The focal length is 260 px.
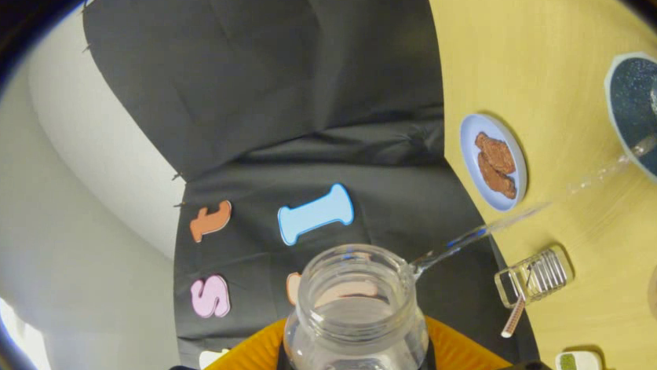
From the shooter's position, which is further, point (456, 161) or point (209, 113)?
point (209, 113)

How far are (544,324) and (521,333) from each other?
183 millimetres

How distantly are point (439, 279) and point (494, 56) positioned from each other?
0.63m

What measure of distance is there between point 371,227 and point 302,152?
0.61 meters

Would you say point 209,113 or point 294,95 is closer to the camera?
point 294,95

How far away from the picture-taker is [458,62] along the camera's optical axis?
437mm

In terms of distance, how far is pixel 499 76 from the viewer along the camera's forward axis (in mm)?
322

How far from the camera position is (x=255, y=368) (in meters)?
0.08

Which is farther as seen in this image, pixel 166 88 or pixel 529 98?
pixel 166 88

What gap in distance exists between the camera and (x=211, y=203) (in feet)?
4.77

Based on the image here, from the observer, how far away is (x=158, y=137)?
1.62 metres

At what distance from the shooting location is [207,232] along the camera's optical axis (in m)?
1.27

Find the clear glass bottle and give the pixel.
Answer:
(356, 318)

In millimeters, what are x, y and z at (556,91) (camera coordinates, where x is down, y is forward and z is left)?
(-152, 205, -272)

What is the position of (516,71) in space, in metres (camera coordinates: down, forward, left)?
(-0.210, 0.270, -0.264)

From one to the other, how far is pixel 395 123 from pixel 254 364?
1.12 meters

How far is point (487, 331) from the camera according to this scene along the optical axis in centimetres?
46.8

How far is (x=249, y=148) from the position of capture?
58.14 inches
